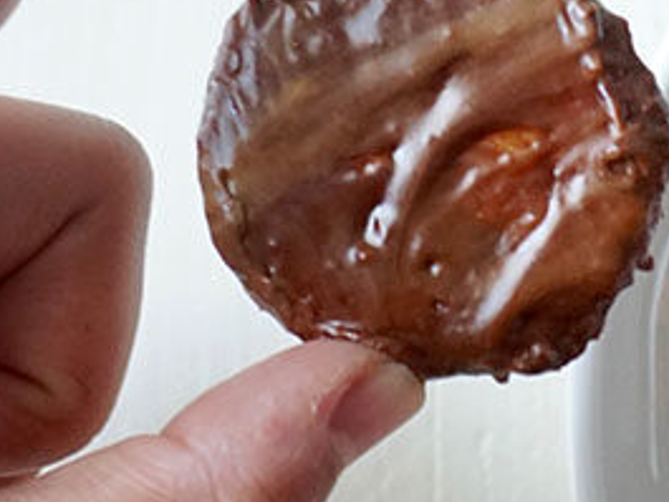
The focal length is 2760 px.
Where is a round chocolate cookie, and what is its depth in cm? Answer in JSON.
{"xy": [435, 152], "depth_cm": 30.4}
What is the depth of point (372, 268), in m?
0.305
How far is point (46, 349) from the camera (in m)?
0.351
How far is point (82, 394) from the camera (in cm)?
35.3
